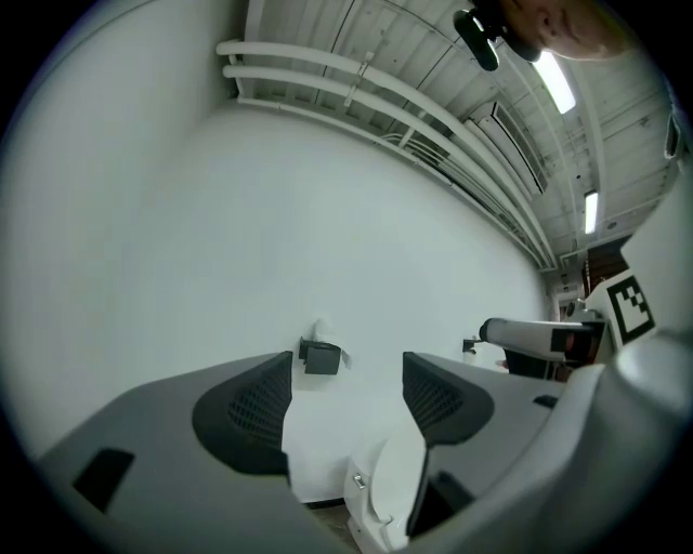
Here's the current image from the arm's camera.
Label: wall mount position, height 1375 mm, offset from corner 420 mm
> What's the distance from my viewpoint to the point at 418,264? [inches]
37.8 inches
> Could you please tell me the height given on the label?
1375 mm
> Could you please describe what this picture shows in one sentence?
It is a wide-angle view past two dark-padded gripper fingers towards a plain white wall, with pipes and bright lights overhead and part of a person's face at the top right.
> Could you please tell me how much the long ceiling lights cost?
Sorry, the photo can't show that.
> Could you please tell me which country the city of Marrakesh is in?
Marrakesh is in Morocco.
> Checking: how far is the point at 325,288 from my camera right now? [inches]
28.4 inches
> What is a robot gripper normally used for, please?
It is normally used for grasping and holding objects so they can be moved.
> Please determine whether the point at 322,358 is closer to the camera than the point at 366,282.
Yes
